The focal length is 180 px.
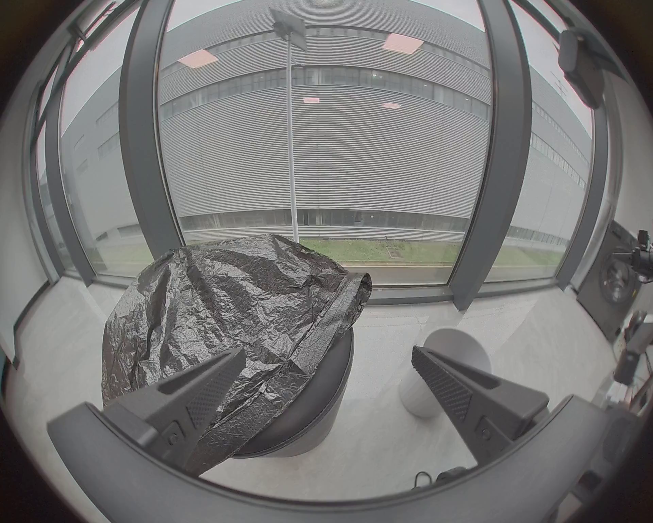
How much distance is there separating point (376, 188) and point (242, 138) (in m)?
0.511

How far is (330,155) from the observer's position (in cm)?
54.5

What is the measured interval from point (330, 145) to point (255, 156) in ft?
0.864

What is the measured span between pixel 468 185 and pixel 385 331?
2.351 ft

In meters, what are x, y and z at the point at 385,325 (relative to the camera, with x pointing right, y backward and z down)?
(0.247, -0.711, 0.269)

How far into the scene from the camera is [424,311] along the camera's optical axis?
76.4 cm

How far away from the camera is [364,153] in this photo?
546 mm

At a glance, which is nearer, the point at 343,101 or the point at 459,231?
the point at 343,101

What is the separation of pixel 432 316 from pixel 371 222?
0.520m

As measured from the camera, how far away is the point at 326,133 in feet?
1.663

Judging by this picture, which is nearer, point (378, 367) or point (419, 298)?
point (378, 367)

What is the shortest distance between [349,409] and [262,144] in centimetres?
90.8

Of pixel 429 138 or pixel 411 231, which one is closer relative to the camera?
pixel 429 138

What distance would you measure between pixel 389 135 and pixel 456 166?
310 mm

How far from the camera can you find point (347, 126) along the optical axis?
0.497 m

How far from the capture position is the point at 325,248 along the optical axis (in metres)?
0.729

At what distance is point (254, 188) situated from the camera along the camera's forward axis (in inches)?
23.33

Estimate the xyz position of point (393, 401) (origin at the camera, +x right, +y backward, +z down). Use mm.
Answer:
(212, -462, 449)

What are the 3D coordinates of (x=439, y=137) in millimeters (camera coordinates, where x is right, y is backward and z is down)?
(420, -509, -470)

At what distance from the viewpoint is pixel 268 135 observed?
1.641 ft

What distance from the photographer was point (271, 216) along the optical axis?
64.8 cm
